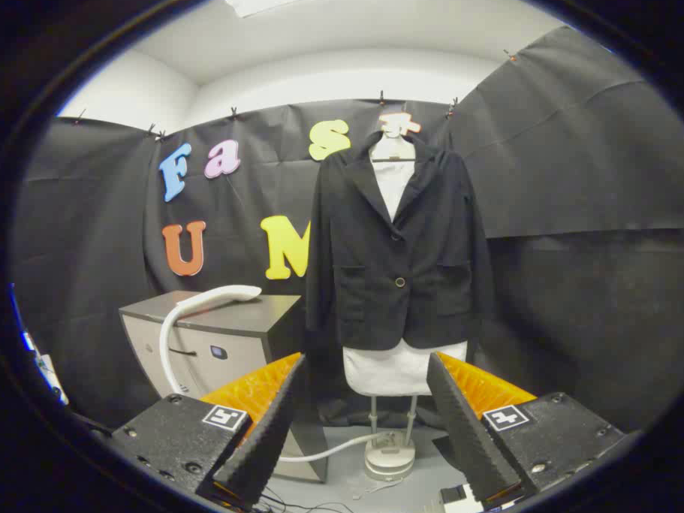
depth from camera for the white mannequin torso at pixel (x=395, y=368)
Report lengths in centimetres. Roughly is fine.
Approximately 57 cm.
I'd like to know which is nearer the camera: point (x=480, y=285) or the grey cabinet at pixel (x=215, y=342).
The grey cabinet at pixel (x=215, y=342).
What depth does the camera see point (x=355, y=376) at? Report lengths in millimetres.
Approximately 595 mm.
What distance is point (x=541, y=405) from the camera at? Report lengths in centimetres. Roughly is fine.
Approximately 5 cm.
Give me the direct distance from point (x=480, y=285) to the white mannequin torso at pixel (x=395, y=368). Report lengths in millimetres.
Approximately 342 mm.
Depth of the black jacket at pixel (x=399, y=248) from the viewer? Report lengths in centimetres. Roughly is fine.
Approximately 58 cm.
